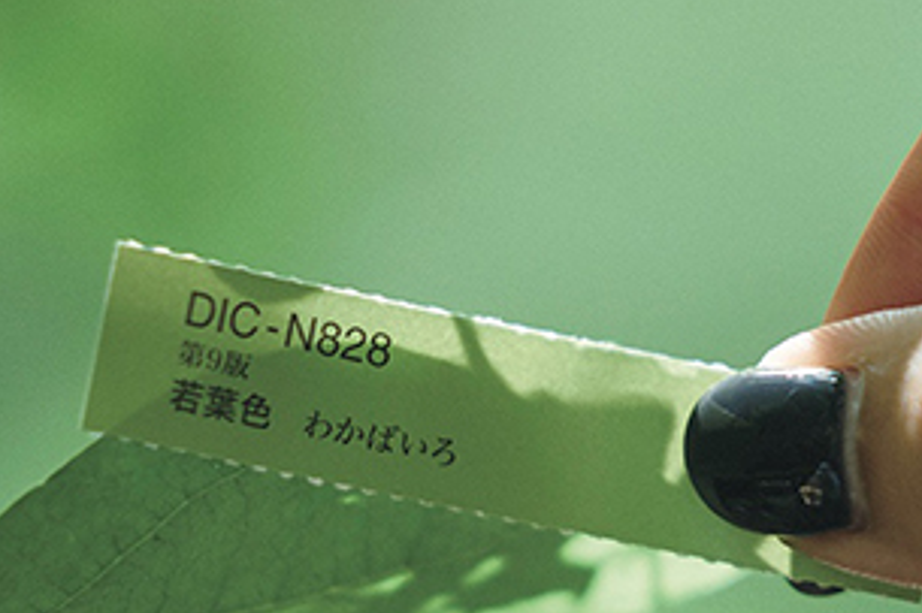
how long is the pale green paper strip at <412, 406>
(1) 6.6cm
(2) 9.7cm
(1) 6.6cm
How far should the jaws open to grab the pale green paper strip at <412, 406>?
(1) 1.4cm
(2) 2.6cm
(3) 4.7cm
(1) 1.4cm
